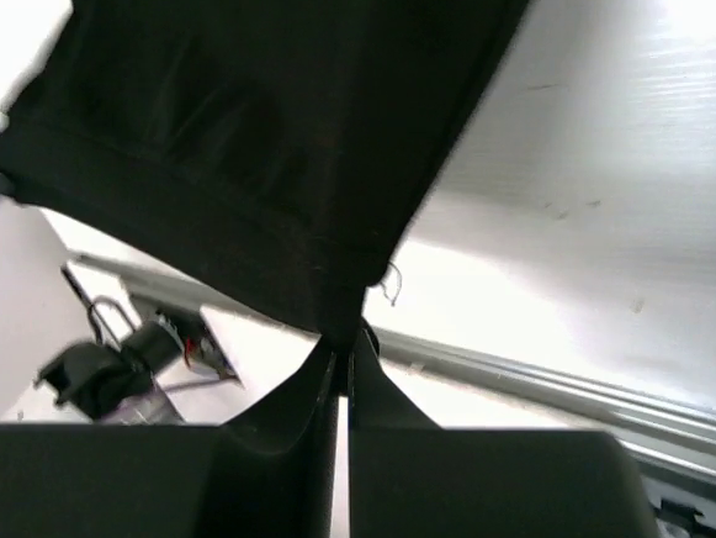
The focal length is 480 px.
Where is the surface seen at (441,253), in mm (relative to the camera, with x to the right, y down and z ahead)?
(49, -9, 279)

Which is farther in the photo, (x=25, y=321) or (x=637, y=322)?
(x=25, y=321)

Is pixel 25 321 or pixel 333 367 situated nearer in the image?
pixel 333 367

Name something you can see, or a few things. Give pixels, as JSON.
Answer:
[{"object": "hem", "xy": [199, 226]}]

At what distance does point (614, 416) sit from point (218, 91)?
0.284 meters

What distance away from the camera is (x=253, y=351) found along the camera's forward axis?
0.524 metres

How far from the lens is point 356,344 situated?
12.8 cm

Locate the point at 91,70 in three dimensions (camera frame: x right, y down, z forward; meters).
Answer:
(-0.158, -0.118, 0.291)

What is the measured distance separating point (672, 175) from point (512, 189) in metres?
0.066

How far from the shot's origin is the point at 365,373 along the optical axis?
10.5 cm

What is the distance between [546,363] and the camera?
27.5 centimetres

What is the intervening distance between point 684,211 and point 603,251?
1.47 inches

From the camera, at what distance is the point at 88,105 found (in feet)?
0.944

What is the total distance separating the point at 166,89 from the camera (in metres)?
0.274

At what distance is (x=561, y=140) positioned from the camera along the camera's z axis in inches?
7.91

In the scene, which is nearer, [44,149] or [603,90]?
[603,90]

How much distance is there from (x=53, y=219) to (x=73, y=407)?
0.354 meters

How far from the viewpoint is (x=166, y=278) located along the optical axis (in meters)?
0.586
